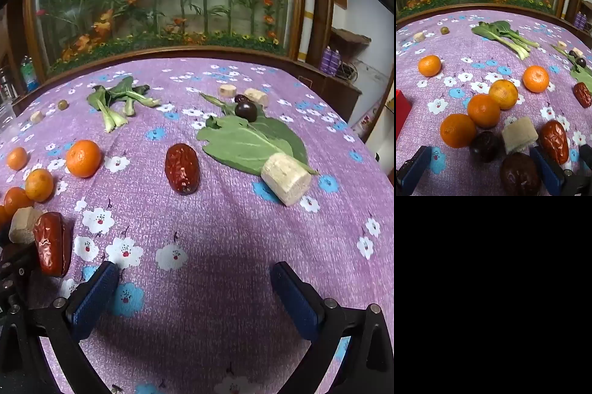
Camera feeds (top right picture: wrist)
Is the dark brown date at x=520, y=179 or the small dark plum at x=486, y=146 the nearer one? the dark brown date
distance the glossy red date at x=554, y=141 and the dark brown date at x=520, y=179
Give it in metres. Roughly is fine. 0.05 m
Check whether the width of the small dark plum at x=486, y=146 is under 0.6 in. no
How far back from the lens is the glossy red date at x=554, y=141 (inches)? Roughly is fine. 4 in
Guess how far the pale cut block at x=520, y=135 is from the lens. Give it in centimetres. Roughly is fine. 9 cm
